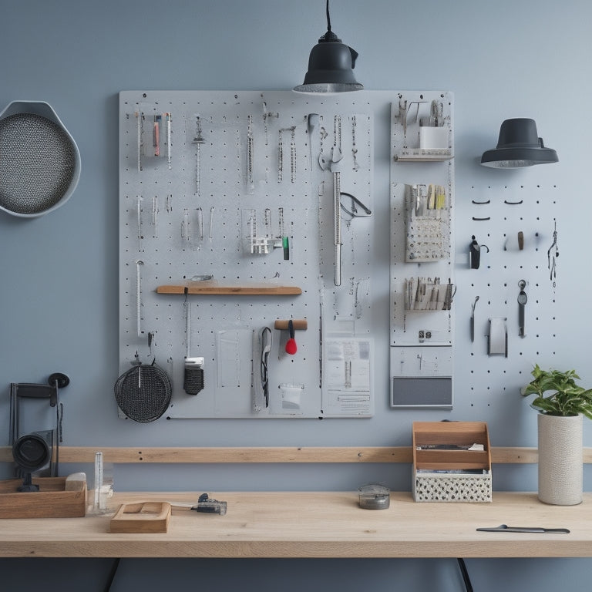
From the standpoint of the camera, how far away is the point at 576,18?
238 centimetres

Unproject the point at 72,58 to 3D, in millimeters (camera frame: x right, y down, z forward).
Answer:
(-815, -863, 2346)

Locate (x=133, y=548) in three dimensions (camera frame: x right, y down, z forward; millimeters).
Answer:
(-479, 746, 1903)

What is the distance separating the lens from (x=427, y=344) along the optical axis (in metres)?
2.37

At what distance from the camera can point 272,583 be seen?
235 centimetres

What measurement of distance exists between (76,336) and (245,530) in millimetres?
954

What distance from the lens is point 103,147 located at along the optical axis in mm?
2365

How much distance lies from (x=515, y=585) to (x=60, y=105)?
2.42 m

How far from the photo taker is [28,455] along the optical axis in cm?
220

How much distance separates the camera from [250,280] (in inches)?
92.8

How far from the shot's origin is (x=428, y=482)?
2229mm

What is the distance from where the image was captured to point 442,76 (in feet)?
7.77

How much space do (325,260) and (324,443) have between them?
2.22 ft

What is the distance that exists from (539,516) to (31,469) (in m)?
1.70

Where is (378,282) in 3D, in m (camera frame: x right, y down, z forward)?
(0.30, -0.05, 2.38)

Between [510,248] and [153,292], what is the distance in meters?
1.32

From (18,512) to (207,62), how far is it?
5.52 feet

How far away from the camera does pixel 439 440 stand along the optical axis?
231 cm
